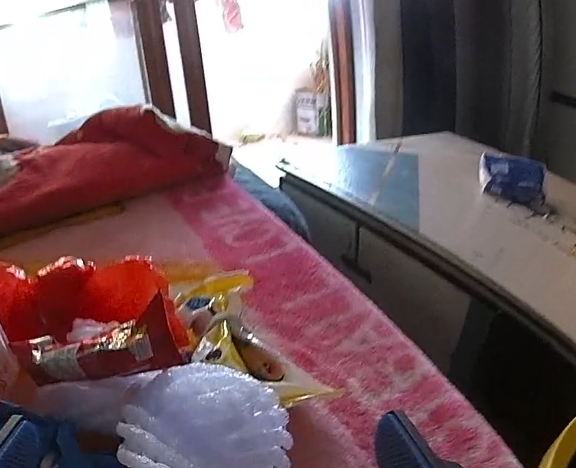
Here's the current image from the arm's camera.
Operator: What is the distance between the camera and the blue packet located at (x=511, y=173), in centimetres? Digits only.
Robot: 86.2
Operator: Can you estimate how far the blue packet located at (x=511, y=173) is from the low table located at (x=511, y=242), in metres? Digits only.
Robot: 0.263
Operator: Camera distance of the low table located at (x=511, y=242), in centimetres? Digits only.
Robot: 67.9
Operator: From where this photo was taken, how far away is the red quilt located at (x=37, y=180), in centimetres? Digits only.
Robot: 44.7
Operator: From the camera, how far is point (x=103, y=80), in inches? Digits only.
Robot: 57.4
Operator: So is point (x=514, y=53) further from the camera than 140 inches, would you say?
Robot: no
